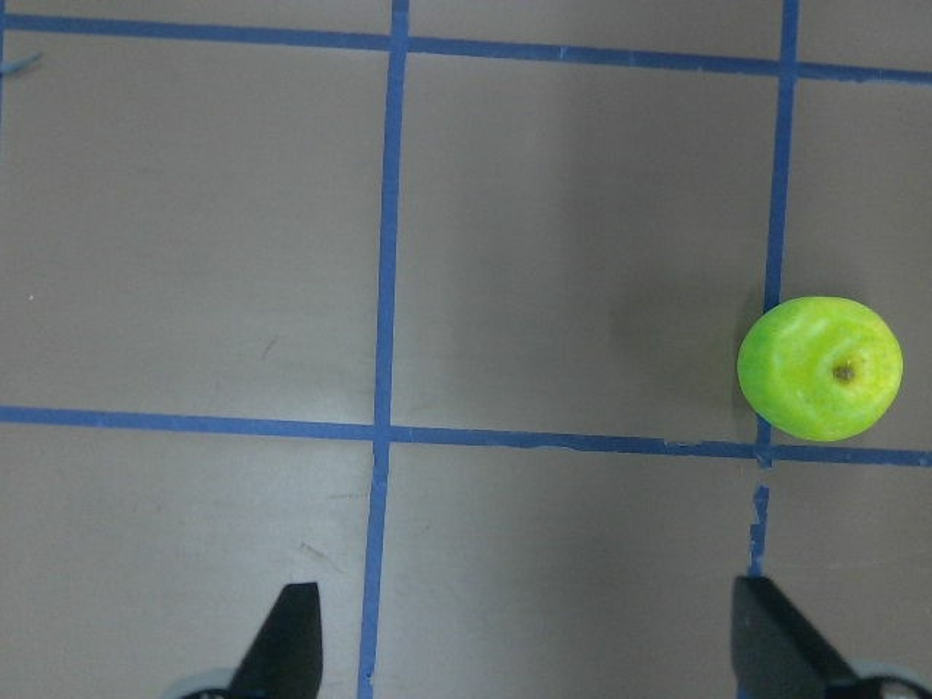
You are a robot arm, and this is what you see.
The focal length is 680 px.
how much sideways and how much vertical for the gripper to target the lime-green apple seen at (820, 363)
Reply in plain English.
Move 17 cm to the right and 3 cm up.
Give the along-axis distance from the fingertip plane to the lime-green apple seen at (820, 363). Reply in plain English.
20 cm or so.
